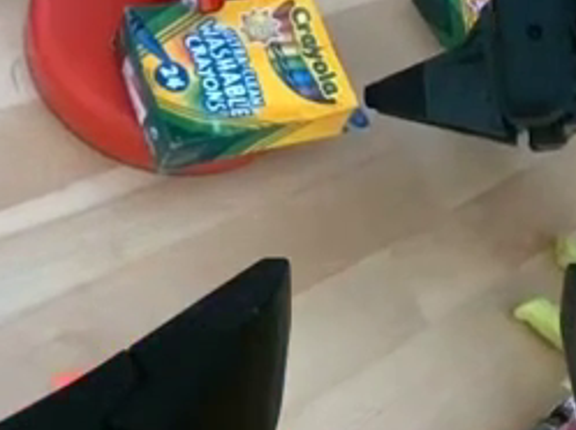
The real-world width of the yellow-green crayon box at pixel column 237, row 77 is close to 4 inches.
